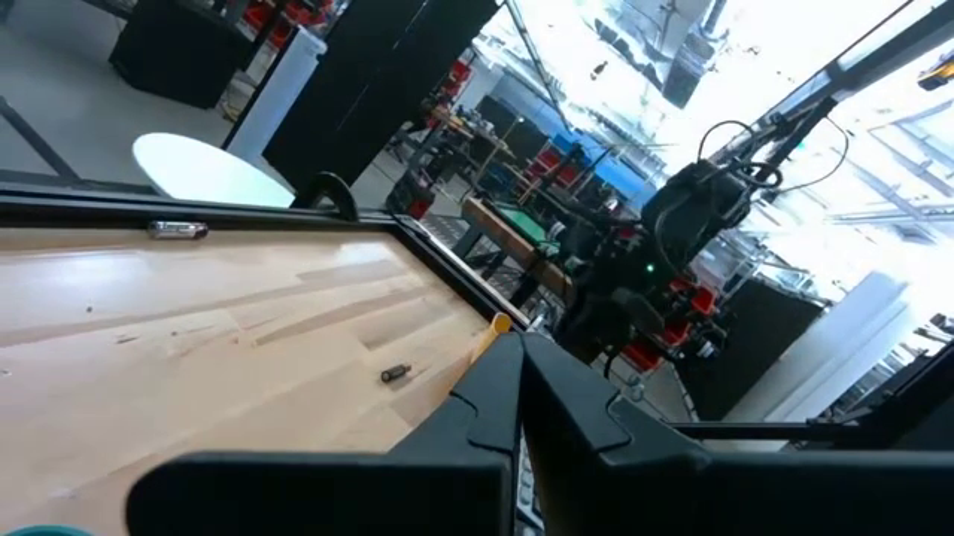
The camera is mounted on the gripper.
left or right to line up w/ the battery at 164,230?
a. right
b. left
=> b
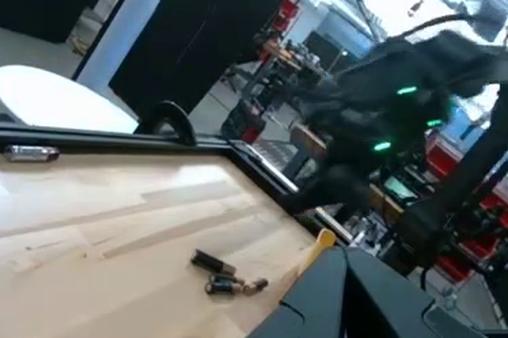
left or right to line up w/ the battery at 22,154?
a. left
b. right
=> a
